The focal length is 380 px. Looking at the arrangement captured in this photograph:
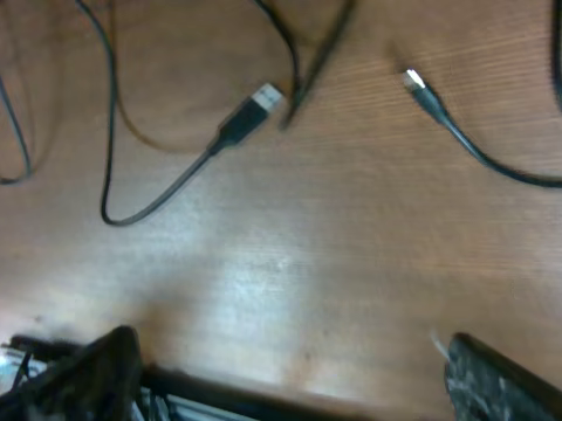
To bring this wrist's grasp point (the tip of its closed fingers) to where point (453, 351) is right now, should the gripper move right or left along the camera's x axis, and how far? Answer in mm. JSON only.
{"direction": "right", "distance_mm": 38}

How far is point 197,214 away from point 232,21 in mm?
133

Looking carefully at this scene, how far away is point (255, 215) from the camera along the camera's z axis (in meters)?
0.253

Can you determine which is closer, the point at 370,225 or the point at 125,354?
the point at 125,354

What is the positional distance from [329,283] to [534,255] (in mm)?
117

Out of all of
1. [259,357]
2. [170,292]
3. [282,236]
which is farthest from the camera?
[170,292]

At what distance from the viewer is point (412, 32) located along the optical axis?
16.5cm

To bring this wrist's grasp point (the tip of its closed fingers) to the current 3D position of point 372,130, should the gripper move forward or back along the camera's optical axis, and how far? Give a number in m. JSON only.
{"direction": "forward", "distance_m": 0.097}

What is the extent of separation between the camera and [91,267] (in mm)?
384

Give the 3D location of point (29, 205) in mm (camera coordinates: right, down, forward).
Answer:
(-254, -5, 392)

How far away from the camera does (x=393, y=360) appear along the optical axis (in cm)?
24.7

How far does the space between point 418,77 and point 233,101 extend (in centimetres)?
10.6

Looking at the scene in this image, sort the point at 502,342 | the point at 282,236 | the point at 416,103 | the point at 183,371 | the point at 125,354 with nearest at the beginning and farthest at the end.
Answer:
the point at 125,354
the point at 416,103
the point at 502,342
the point at 282,236
the point at 183,371

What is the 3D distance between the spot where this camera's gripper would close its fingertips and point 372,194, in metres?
0.128

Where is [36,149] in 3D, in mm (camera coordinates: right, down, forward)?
(-217, -55, 345)

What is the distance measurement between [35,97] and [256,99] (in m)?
0.213

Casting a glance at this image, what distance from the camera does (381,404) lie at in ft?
0.885

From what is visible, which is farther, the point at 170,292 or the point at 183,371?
the point at 183,371

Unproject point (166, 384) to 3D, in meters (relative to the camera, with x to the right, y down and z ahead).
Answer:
(-0.119, 0.183, 0.403)

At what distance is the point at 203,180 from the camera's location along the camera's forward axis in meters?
0.263

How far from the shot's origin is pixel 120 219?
328mm

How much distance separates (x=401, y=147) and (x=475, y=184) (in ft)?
0.130

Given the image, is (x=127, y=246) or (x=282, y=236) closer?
(x=282, y=236)

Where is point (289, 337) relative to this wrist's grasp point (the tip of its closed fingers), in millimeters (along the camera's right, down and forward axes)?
(3, 61, 192)

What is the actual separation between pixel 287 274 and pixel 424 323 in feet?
0.304

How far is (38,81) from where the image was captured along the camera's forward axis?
30.4 centimetres

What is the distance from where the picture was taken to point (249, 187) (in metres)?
0.246
